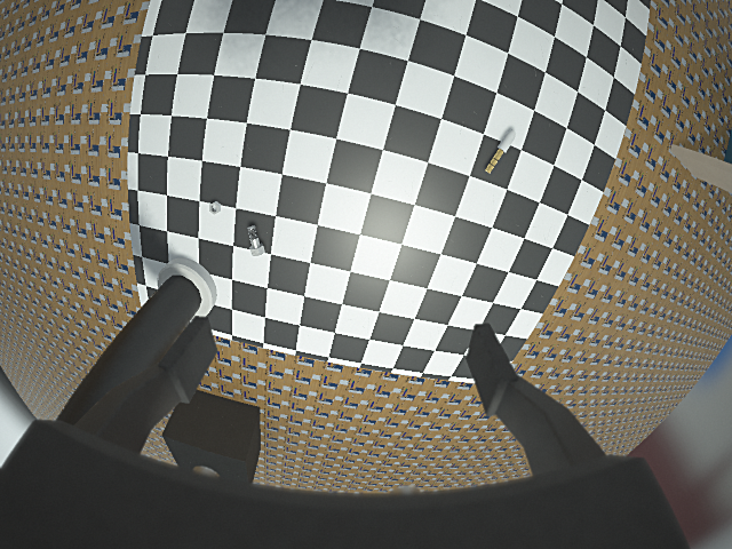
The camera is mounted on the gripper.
depth reading for the plug at (501,149): 290 mm
the nut at (212,208) distance to camera: 327 mm
3D distance between the plug at (501,149) and the nut at (212,208): 332 mm
the bolt at (255,243) depth estimate: 340 mm
